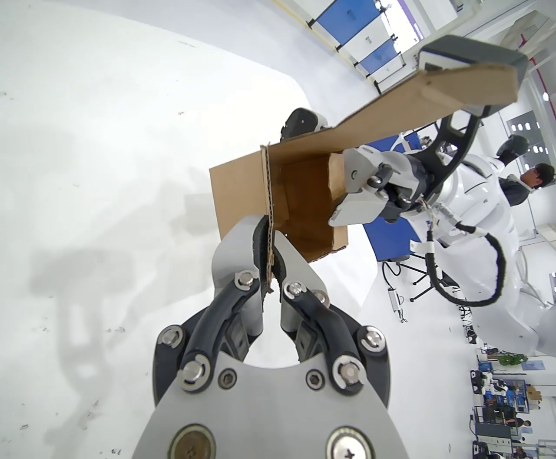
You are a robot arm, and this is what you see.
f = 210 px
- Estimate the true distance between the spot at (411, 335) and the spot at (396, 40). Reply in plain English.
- I'd say 244.1 inches.
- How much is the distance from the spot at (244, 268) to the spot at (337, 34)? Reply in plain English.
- Just about 212.3 inches.
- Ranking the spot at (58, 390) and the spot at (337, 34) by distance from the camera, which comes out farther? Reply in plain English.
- I think the spot at (337, 34).
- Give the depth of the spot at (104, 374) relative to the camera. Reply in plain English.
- 6.0 inches from the camera.
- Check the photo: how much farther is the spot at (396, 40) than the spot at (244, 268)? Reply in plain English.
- Close to 171.4 inches.
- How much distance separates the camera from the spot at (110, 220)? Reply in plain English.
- That's 7.2 inches.
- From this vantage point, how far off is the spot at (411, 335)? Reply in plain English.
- 102.4 inches or so.
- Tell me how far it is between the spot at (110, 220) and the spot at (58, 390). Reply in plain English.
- approx 5.3 inches
